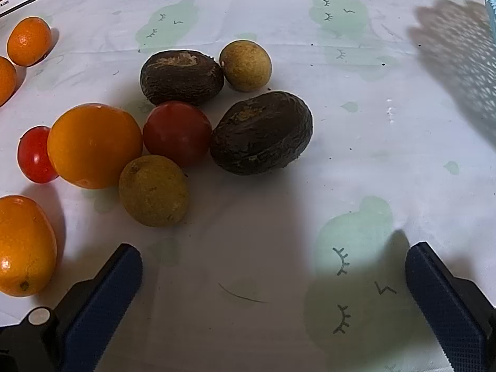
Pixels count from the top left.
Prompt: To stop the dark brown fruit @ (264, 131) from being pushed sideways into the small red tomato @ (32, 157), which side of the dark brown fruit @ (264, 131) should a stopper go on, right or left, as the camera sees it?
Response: Left

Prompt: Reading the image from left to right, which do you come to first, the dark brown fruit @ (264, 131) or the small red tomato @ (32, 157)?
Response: The small red tomato

